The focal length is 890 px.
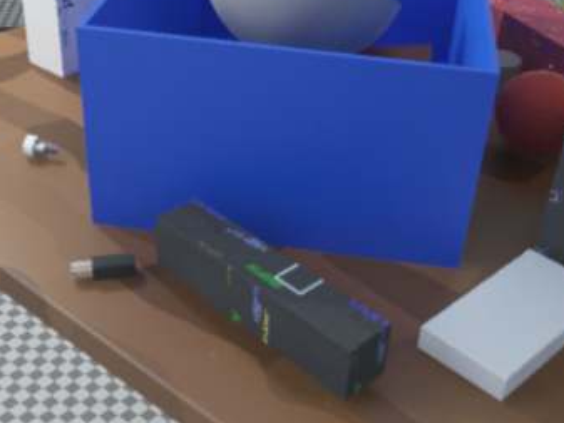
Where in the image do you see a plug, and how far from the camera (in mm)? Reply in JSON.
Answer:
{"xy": [106, 266], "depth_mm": 667}

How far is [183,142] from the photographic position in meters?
0.680

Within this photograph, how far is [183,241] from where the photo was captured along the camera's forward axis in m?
0.653

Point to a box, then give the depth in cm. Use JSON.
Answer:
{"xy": [512, 323], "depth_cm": 62.5}

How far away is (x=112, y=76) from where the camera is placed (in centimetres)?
65.7

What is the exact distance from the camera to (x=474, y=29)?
0.774 meters

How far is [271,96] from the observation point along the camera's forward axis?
0.648 m

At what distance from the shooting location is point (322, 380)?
591 millimetres

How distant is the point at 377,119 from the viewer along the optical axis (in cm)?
64.7
